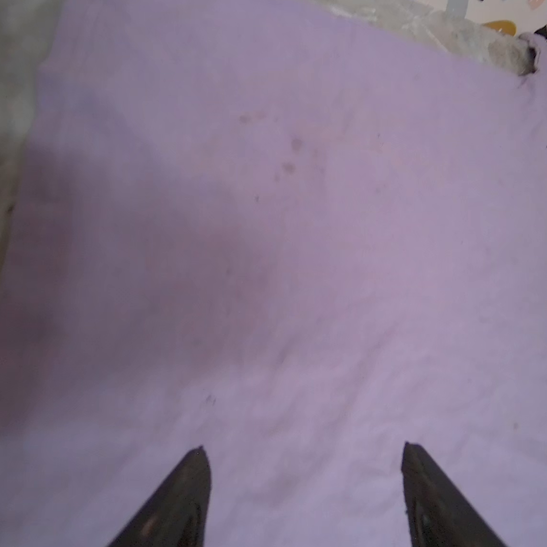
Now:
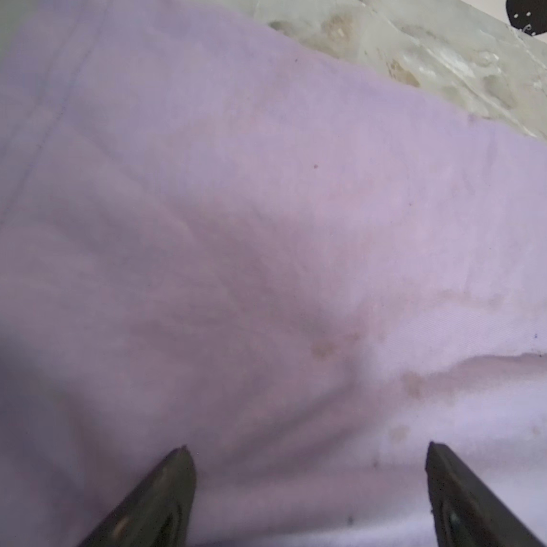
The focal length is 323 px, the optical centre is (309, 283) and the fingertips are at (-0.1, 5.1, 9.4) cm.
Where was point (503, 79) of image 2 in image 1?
[378, 23]
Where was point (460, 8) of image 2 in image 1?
out of view
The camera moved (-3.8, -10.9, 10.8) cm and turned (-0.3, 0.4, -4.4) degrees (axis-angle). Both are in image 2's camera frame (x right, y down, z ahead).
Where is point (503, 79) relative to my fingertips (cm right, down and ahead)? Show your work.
Same point in image 1: (378, 23)
Lens distortion: small
Corrected for the turn = (378, 23) rotated by (0.3, -0.4, 4.4) degrees = (396, 27)
Parallax in x = 396 - 503 = -107 px
Pixels from centre = 396 - 309 = 87 px
Depth = (focal length × move right - pixels from centre × move ahead) / parallax = (323 × (-3.8) - 87 × 10.8) / (-107) = (-1227.4 - 939.6) / (-107) = -2167 / (-107) = 20.3 cm
Right of the camera ≈ 12.2 cm
Down from the camera ≈ -12.0 cm
Offset = (right, down, depth) - fingertips = (12.2, -12.0, 20.3) - (-0.1, 5.1, 9.4) = (12.3, -17.1, 10.9) cm
Would the fingertips close on that exact spot? no
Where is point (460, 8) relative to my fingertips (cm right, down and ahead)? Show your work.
Same point in image 1: out of view, so can't triangulate
Depth ≈ 20.0 cm
Right of the camera ≈ 9.4 cm
Down from the camera ≈ -15.9 cm
Offset = (right, down, depth) - fingertips = (9.4, -15.9, 20.0) - (-0.1, 5.1, 9.4) = (9.5, -21.0, 10.6) cm
Would the fingertips close on that exact spot? no
